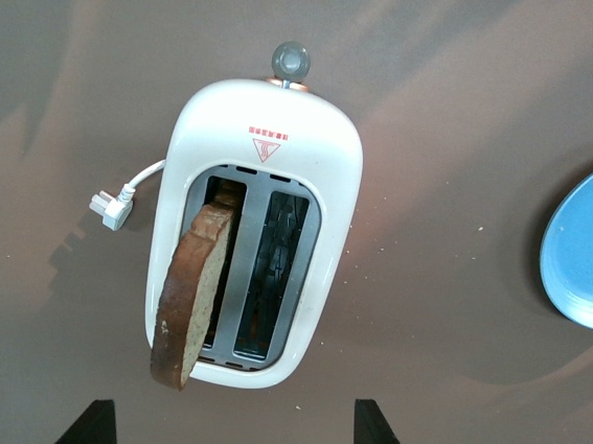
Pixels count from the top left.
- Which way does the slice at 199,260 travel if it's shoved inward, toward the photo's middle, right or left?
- right
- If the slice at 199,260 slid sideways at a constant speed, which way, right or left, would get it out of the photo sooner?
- left
